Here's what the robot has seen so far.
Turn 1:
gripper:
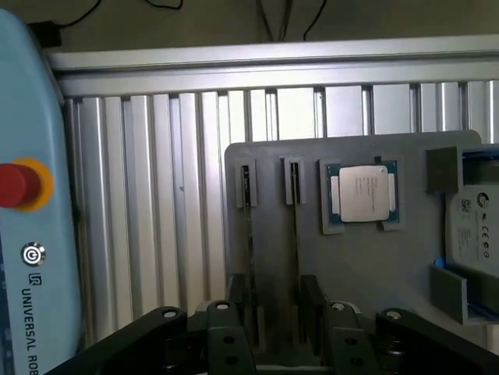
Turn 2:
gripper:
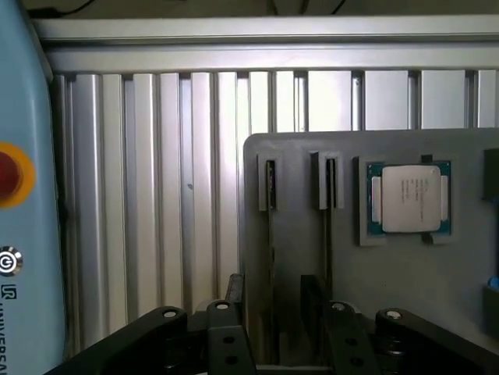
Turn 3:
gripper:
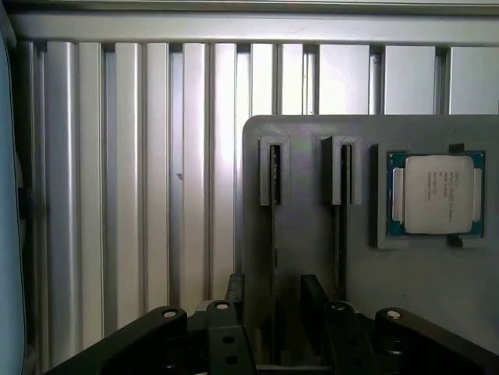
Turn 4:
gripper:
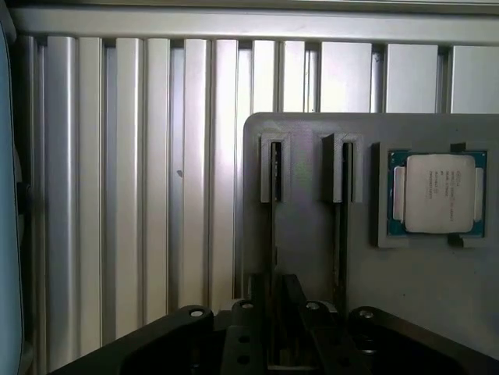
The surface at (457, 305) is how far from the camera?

About 0.18 m.

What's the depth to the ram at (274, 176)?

About 0.15 m.

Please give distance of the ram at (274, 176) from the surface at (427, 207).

About 0.08 m.

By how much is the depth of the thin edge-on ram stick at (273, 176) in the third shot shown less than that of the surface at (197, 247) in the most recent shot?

0.03 m.

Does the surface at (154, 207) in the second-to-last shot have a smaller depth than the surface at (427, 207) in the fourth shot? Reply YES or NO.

NO.

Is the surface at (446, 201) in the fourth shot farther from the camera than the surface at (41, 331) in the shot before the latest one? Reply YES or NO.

NO.

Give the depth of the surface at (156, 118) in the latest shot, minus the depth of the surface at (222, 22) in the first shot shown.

-0.89 m.

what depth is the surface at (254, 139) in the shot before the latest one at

About 0.18 m.

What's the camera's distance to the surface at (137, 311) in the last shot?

About 0.19 m.

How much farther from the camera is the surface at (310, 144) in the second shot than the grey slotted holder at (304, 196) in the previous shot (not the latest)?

0.03 m.

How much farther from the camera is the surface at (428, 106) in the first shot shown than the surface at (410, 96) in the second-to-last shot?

0.07 m.

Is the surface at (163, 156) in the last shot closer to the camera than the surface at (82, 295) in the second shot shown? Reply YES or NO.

YES.

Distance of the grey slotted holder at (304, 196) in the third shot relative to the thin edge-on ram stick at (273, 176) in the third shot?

About 0.03 m.

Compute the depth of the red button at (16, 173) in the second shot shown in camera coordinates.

About 0.17 m.

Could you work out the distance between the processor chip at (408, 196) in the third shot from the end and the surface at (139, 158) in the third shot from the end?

About 0.18 m.

